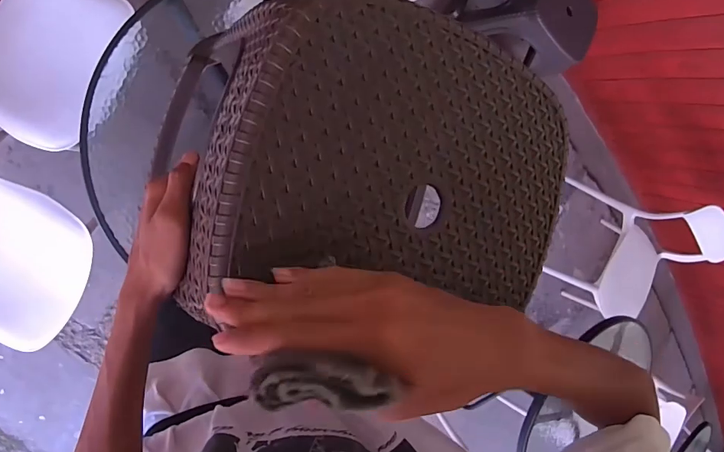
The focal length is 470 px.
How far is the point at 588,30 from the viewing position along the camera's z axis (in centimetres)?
133.5

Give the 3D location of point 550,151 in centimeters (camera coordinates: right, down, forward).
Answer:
(15.9, -5.9, 36.6)

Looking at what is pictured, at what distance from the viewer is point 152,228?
33.1cm

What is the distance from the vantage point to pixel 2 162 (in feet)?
3.707

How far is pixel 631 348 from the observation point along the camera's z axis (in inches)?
50.69

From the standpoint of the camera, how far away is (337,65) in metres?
0.283

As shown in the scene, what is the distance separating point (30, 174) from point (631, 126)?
2.379 meters

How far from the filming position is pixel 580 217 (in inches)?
81.70

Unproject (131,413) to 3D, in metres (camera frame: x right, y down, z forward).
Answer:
(-0.192, 0.166, 0.348)

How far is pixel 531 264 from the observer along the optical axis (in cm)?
37.7

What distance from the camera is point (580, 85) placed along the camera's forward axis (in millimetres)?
1821

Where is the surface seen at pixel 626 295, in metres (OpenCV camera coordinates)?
(1.035, 0.273, 1.603)

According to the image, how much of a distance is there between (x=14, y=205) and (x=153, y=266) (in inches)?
29.01

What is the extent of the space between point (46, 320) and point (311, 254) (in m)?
0.896

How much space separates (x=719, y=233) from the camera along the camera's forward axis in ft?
4.599
